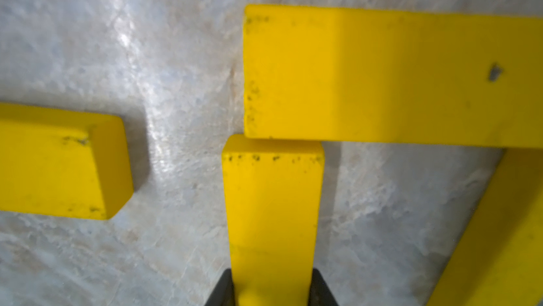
### How far apart are the fingertips and the yellow bar at (349, 74), in cm?
8.2

### If the end effector wanted to touch the yellow block at (53, 166), how should it shift along each of its own axes, in cm?
left: 6.4, up: 5.7 and back: 0.8

